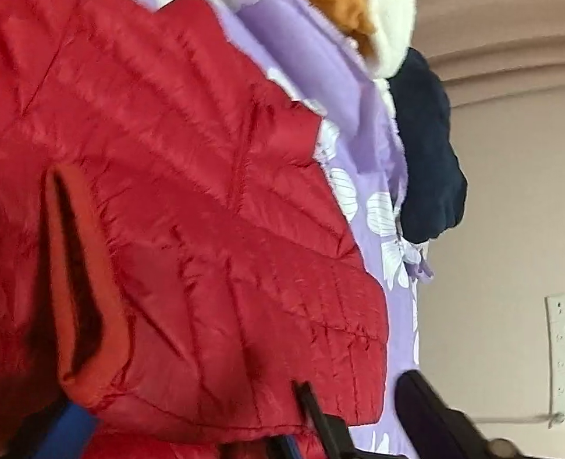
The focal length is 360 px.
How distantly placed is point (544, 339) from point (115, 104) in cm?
121.5

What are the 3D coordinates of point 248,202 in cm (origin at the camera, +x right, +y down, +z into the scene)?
(-2.4, -1.9, 25.6)

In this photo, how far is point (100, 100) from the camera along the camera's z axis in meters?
0.152

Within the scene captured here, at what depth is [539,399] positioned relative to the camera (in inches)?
31.05

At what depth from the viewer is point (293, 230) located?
0.299m

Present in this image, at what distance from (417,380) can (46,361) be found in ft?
0.418

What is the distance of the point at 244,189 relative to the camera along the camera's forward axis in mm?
256

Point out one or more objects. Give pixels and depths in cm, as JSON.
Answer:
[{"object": "red quilted jacket", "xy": [32, 172], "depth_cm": 11.6}]

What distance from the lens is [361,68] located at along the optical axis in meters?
0.411

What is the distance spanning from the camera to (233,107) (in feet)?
0.826

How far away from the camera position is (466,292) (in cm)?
108.9

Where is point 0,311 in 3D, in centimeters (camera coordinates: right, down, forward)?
(-9.8, 2.6, 9.4)

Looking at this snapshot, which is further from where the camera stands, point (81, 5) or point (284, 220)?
point (284, 220)

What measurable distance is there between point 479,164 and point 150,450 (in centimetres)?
145.6

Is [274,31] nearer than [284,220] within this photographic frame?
No

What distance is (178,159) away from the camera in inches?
7.80

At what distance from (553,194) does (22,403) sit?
144.8cm

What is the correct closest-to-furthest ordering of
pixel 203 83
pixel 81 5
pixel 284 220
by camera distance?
1. pixel 81 5
2. pixel 203 83
3. pixel 284 220
